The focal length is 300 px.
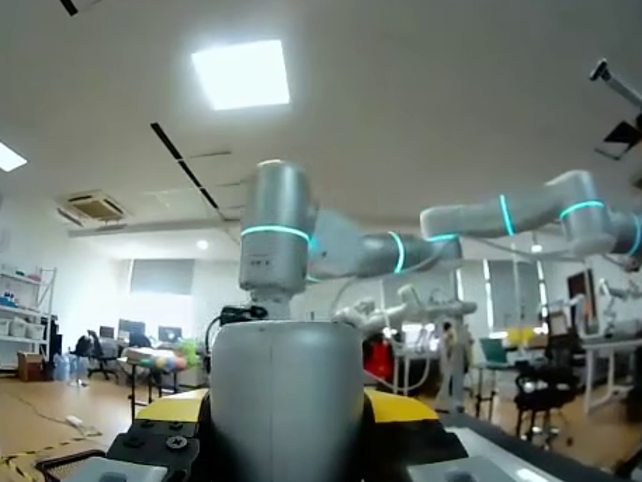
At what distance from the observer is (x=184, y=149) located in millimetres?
2505

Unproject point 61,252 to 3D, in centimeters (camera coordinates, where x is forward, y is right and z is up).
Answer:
(366.2, -442.8, -8.1)

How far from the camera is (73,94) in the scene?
59.25 inches

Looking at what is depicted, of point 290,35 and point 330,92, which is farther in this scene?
point 330,92

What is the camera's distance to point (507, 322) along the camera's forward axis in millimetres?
4200

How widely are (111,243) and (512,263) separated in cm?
705.7

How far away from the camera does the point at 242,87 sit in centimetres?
182.3

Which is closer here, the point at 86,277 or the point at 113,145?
the point at 113,145

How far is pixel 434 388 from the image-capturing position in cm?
387.2

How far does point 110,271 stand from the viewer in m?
4.868

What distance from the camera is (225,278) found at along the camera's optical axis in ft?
15.866

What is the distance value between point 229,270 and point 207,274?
0.412 metres

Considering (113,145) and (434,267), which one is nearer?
(434,267)

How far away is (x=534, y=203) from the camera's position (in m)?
0.551

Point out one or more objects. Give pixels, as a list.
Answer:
- probe (288, 440)

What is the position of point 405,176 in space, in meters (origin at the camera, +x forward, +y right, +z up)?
(3.108, 0.923, 0.710)

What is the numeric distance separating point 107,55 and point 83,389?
399.4 centimetres

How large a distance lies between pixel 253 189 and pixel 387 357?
4.187 metres
